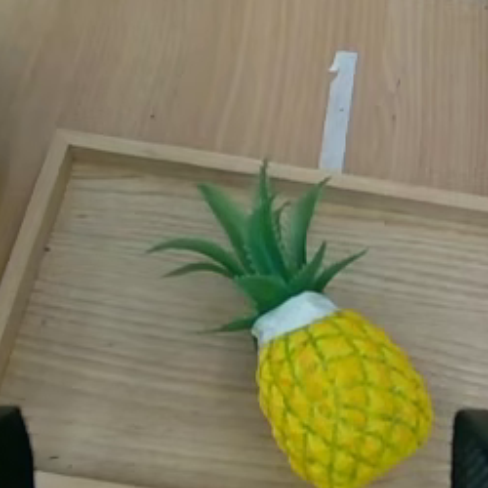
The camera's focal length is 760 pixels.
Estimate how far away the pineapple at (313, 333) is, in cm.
28.8
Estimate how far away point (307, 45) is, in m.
0.417
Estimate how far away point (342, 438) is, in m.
0.263
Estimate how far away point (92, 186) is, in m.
0.358
